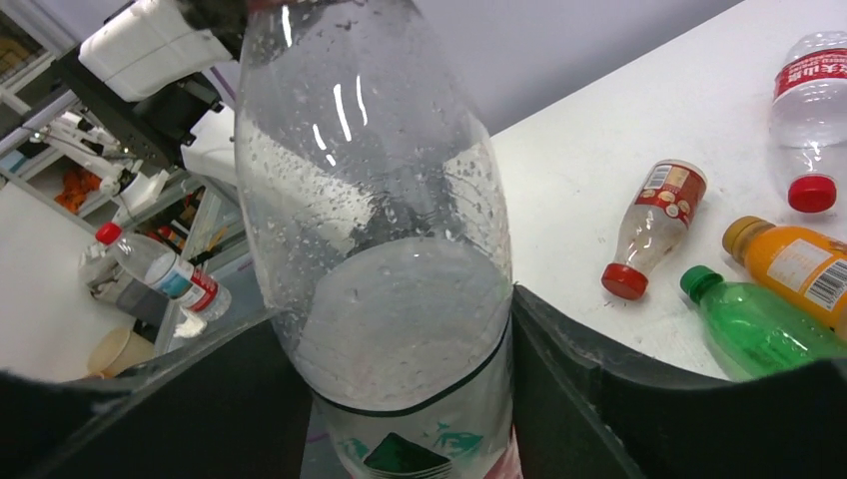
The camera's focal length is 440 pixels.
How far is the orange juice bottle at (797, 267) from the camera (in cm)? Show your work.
True size ≈ 5.5 cm
Endpoints: (779, 295), (820, 233)
Apparent size = √((820 − 779)² + (295 − 233)²) = 74 px
Depth = focal length × true size ÷ apparent size = 440 × 5.5 ÷ 74 = 32.7 cm
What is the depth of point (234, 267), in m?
0.839
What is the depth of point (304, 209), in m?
0.091
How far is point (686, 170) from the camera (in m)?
0.434
